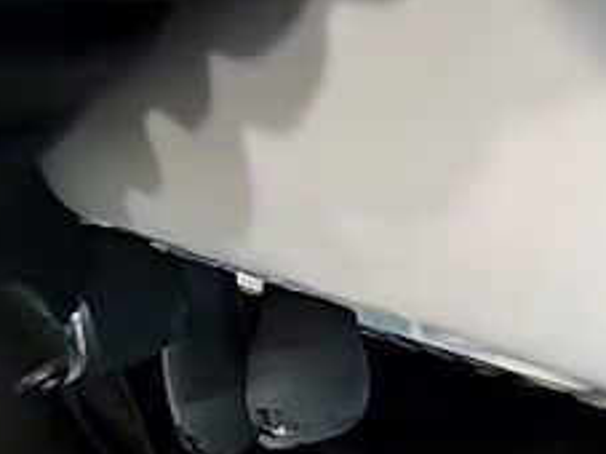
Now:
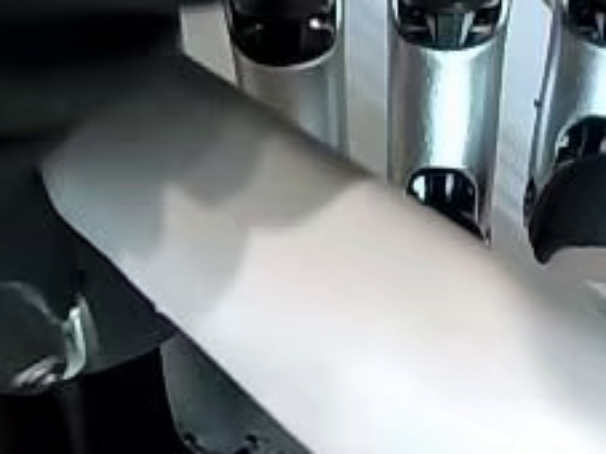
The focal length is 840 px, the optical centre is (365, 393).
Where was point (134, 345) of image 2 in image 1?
on the gripper
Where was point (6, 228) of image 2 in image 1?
on the gripper
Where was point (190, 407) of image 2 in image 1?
on the gripper
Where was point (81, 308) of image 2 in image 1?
on the gripper
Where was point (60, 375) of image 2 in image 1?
on the gripper
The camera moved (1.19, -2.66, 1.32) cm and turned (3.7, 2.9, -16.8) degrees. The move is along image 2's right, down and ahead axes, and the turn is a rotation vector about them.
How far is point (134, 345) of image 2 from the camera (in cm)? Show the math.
Same point in image 1: it moves with the camera, so can't triangulate
Estimated depth: about 10.9 cm
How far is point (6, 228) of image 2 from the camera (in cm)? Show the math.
Same point in image 1: it moves with the camera, so can't triangulate
Estimated depth: about 8.2 cm
